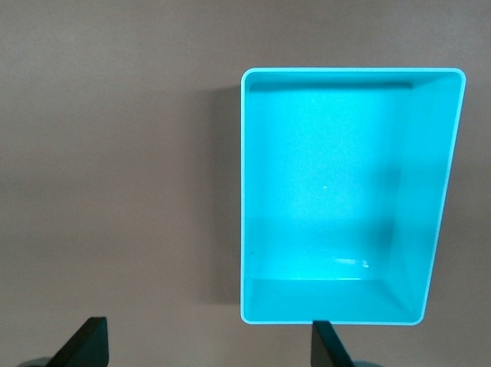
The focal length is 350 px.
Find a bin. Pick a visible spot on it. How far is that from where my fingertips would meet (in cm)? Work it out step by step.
Where the fingertips would meet: pixel (213, 326), depth ≈ 16.4 cm
Bin: pixel (352, 71), depth ≈ 35.7 cm
Forward = object depth - fingertip depth = 35.7 - 16.4 = 19.3 cm
Right of the fingertips ≈ 13.1 cm
Down from the fingertips ≈ -19.2 cm
Total distance = √(forward² + right² + down²) = √(19.3² + 13.1² + (-19.2)²) = 30.2 cm
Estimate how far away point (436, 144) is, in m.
0.41
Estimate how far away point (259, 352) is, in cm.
58.1
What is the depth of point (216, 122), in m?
0.48
